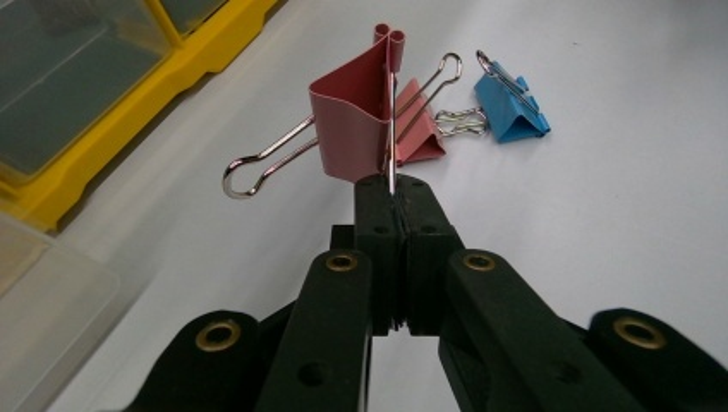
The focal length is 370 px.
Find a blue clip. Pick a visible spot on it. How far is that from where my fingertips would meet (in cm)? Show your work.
Where the fingertips would meet: pixel (395, 230), depth: about 11.4 cm
Blue clip: pixel (517, 121), depth: about 19.8 cm
Forward = object depth - fingertip depth = 19.8 - 11.4 = 8.4 cm
Right of the fingertips: about 7.2 cm
Down from the fingertips: about -5.3 cm
Total distance = sqrt(forward^2 + right^2 + down^2) = sqrt(8.4^2 + 7.2^2 + (-5.3)^2) = 12.3 cm
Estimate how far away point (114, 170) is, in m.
0.22
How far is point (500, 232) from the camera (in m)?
0.18
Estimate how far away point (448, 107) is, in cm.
21.9
